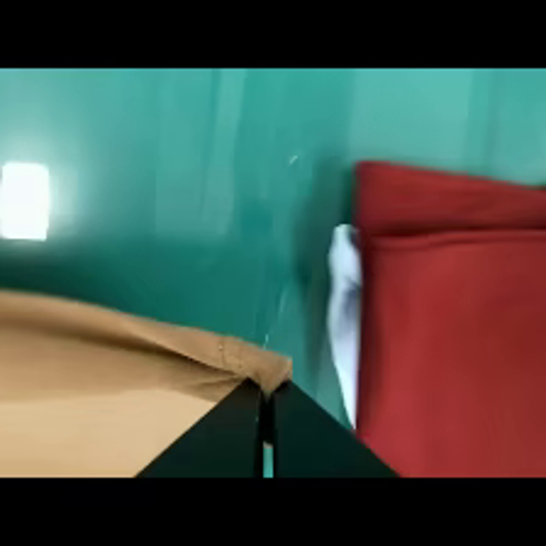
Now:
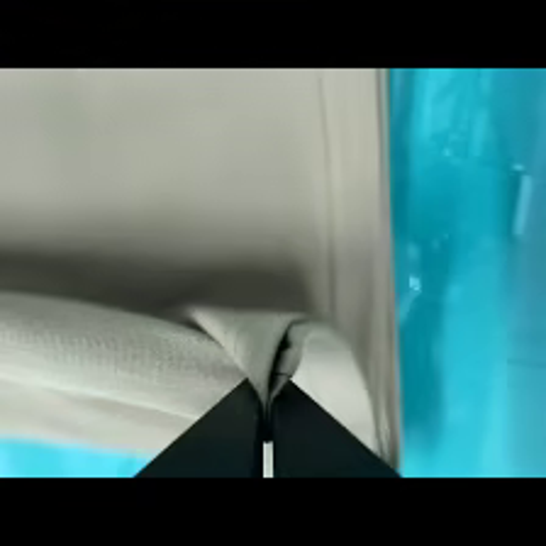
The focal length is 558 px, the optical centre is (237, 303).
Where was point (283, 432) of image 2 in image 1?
on the gripper
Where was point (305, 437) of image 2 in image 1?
on the gripper
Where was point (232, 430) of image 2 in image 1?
on the gripper
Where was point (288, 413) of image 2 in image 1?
on the gripper
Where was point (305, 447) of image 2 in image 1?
on the gripper
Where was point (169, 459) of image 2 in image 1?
on the gripper
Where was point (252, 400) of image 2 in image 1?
on the gripper
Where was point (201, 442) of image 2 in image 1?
on the gripper
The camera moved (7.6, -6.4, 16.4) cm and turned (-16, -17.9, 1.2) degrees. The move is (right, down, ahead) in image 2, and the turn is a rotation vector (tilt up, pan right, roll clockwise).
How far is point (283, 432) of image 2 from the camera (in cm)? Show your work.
Same point in image 1: it moves with the camera, so can't triangulate
Depth by eye ≈ 12.8 cm
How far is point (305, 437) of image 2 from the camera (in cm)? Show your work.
Same point in image 1: it moves with the camera, so can't triangulate
Depth by eye ≈ 12.3 cm
